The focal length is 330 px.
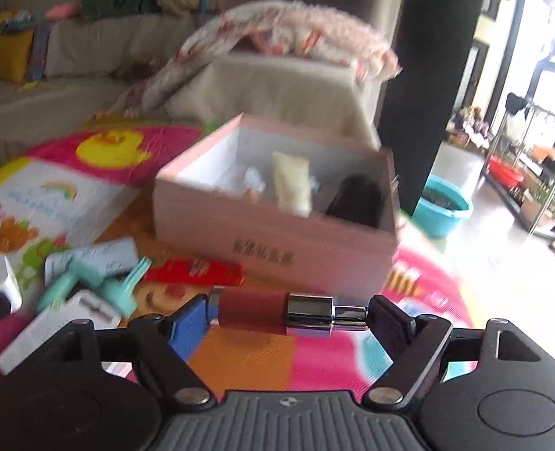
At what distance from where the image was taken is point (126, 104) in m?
0.735

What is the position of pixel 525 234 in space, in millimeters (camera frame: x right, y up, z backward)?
(1505, -59, -1575)

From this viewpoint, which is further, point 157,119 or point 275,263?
point 157,119

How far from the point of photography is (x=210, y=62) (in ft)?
1.617

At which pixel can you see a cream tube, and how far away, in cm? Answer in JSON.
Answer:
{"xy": [292, 180], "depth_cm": 35.0}

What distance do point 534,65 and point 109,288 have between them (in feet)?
11.176

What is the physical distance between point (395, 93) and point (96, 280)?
3.126 ft

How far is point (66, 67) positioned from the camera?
1097 mm

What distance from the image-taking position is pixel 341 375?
20.1 centimetres

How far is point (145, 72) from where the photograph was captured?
0.907 metres

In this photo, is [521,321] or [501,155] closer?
[521,321]

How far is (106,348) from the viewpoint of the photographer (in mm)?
77

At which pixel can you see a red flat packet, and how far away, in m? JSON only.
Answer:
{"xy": [197, 270], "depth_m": 0.262}

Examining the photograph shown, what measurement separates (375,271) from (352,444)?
0.671 feet

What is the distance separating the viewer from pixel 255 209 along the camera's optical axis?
0.237 m

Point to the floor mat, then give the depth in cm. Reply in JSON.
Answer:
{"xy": [320, 358], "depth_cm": 21.1}

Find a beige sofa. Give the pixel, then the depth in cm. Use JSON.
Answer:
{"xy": [78, 44], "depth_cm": 104.9}

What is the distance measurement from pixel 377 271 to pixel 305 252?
0.057m

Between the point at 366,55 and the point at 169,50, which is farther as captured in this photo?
the point at 169,50

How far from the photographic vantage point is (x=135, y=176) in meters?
0.371

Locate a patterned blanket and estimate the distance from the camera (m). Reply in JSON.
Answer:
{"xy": [284, 31], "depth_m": 0.481}

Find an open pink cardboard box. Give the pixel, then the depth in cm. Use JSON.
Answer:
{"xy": [267, 242], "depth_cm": 24.8}

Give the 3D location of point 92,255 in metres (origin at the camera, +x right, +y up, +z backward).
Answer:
(-0.142, -0.023, -0.222)
